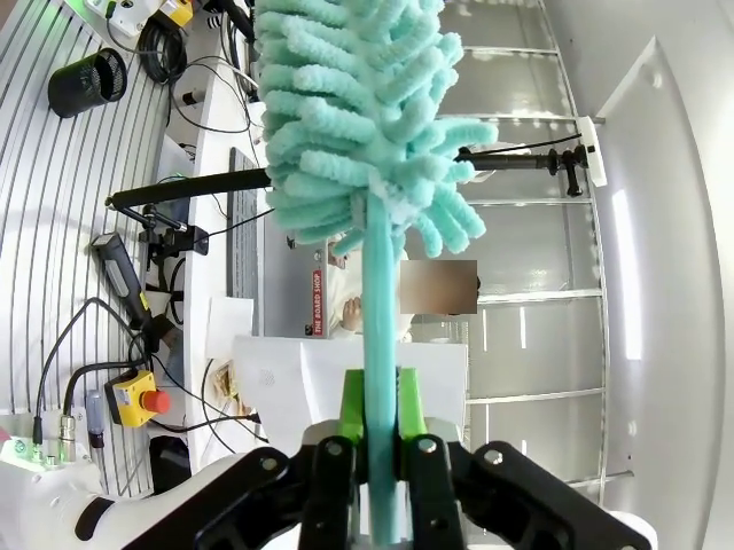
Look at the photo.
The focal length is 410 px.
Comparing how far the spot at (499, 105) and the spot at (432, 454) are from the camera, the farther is the spot at (499, 105).
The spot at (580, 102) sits 8.4 ft from the camera.
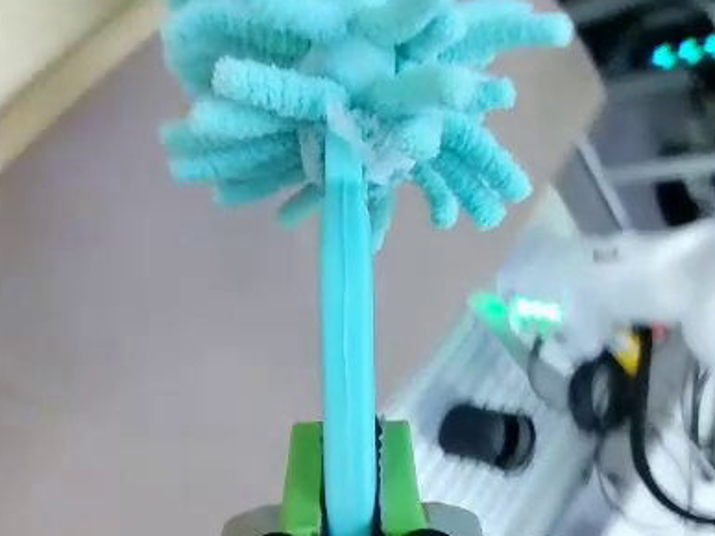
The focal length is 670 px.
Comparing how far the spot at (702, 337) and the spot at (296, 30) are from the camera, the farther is the spot at (702, 337).
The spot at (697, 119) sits 9.0 ft from the camera.
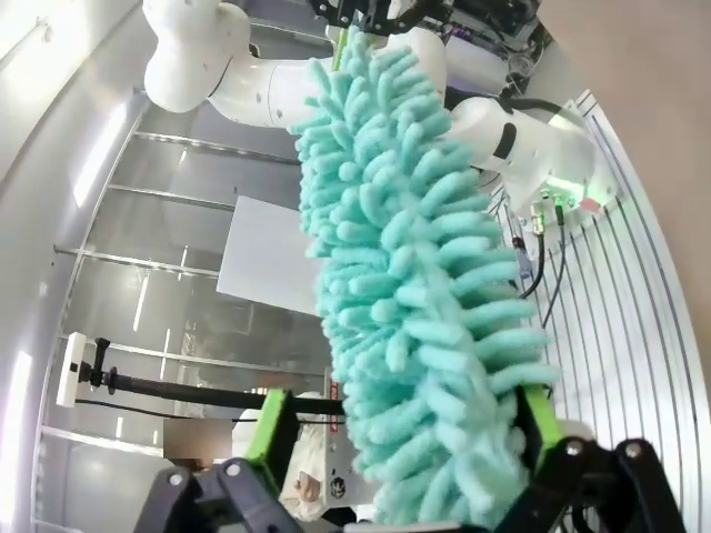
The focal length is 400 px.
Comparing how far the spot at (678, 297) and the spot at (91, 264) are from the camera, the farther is the spot at (91, 264).
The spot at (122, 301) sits 7.8 ft from the camera.
